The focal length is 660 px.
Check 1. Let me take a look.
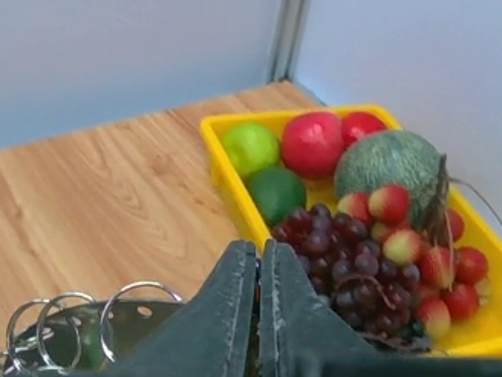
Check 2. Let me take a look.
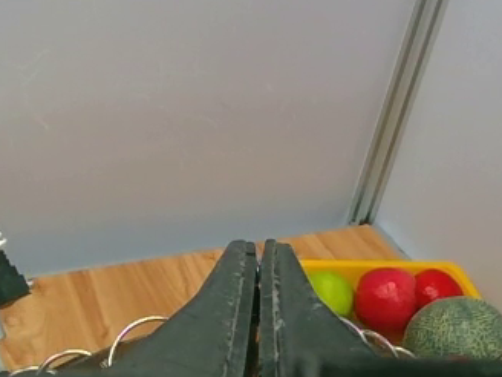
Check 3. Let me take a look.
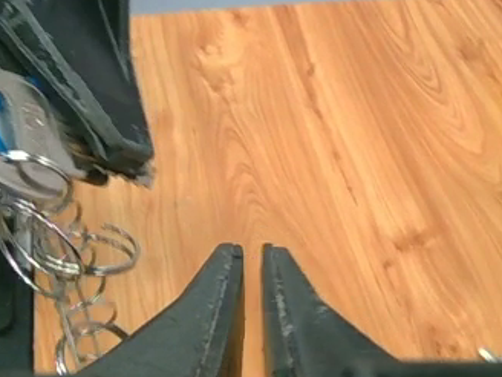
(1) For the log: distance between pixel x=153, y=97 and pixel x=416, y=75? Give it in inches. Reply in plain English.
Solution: Close to 10 inches.
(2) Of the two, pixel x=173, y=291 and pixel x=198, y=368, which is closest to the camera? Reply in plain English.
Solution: Pixel x=198, y=368, it seems.
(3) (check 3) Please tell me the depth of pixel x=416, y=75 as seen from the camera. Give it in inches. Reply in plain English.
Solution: 25 inches.
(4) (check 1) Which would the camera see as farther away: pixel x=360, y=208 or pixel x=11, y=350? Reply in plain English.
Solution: I think pixel x=360, y=208.
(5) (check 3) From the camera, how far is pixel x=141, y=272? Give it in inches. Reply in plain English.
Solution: Its depth is about 19 inches.
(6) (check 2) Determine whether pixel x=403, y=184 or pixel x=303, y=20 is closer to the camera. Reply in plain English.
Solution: That would be pixel x=303, y=20.
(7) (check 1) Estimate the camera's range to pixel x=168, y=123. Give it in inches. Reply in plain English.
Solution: The depth is 33 inches.
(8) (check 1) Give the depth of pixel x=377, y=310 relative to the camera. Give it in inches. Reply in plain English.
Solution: About 22 inches.
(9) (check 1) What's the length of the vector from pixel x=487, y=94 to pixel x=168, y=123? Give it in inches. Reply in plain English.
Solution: Roughly 15 inches in a straight line.
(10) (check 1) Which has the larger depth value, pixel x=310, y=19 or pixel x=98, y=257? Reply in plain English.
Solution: Pixel x=310, y=19 is the farther one.
